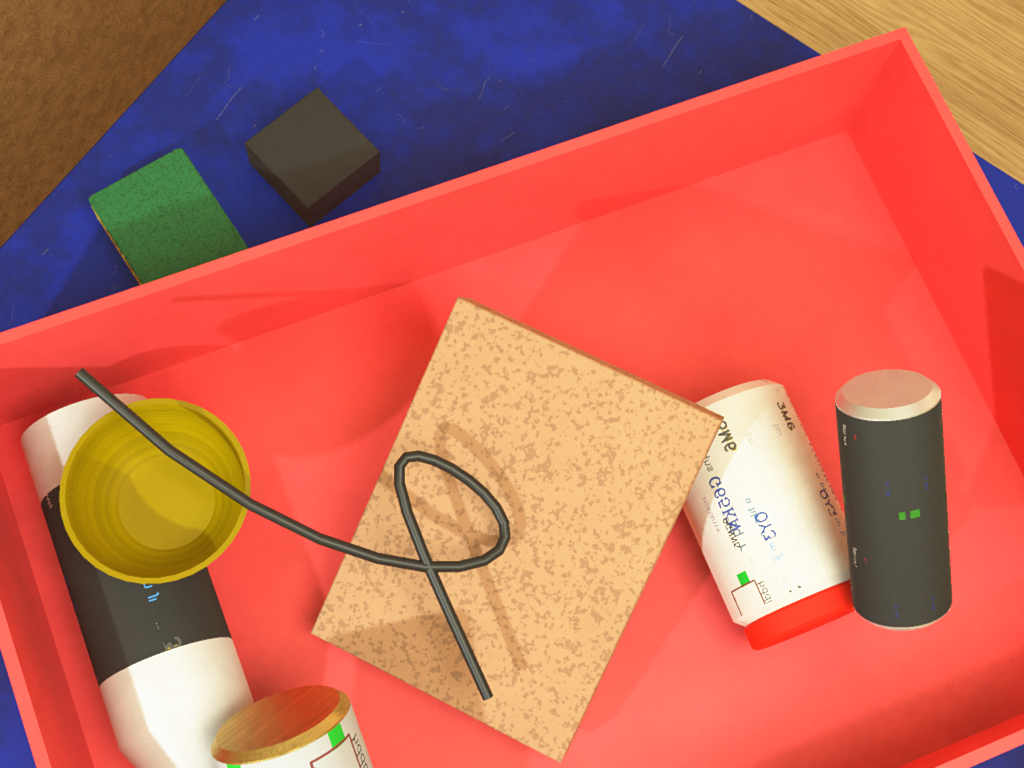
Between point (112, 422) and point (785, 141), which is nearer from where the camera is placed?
point (112, 422)

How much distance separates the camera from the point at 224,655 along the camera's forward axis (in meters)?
0.820

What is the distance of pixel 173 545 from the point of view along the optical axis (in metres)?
0.815

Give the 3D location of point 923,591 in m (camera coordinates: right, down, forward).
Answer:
(0.216, 0.109, 0.788)

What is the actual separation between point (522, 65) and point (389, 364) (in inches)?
9.12

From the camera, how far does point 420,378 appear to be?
937mm

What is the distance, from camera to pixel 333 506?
0.908 m

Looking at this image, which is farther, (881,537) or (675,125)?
(675,125)

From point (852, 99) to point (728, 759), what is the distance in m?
0.420

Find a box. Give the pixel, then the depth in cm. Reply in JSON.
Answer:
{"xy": [566, 506], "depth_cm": 82.6}

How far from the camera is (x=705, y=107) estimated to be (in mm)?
879

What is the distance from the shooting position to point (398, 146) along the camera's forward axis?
988 millimetres

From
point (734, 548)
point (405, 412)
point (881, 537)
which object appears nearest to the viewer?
point (881, 537)

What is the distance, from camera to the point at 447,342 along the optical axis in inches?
32.87

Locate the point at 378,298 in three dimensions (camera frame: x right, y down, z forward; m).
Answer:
(-0.085, -0.054, 0.951)

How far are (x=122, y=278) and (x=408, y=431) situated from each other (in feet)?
0.770

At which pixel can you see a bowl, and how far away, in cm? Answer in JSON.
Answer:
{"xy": [151, 494], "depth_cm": 82.3}

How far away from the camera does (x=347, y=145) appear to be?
951 millimetres

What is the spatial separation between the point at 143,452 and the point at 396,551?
15.1 cm
